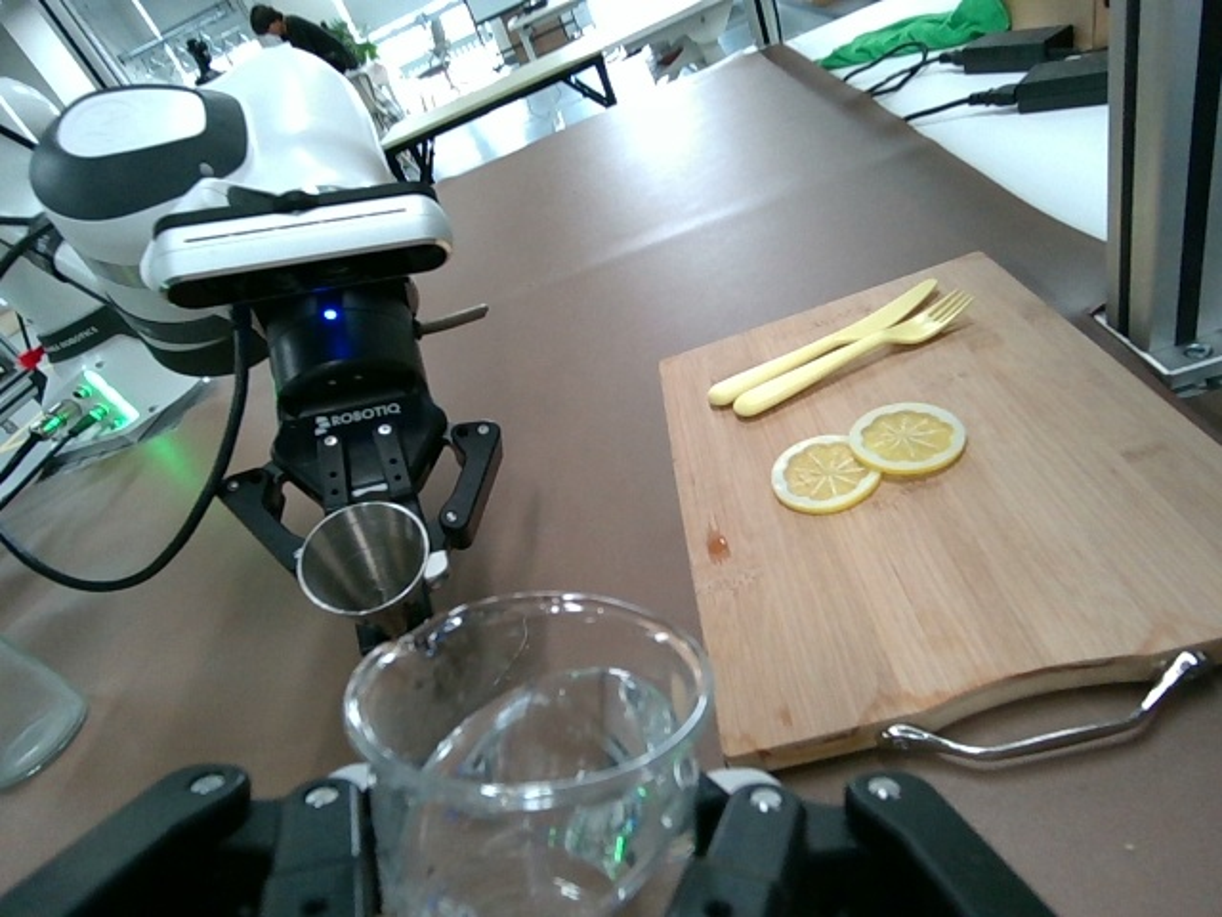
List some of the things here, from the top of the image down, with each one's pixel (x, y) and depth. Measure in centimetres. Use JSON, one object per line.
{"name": "black power adapter", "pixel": [1007, 50], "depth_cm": 80.3}
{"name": "black power adapter", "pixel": [1081, 81], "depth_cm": 67.6}
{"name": "yellow fork", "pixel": [928, 323], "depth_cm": 45.6}
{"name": "yellow knife", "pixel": [728, 390], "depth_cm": 47.5}
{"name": "lemon slice", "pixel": [894, 438], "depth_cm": 38.8}
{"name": "lemon slice", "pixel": [821, 474], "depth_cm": 39.1}
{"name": "wooden cutting board", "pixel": [1075, 539], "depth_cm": 30.8}

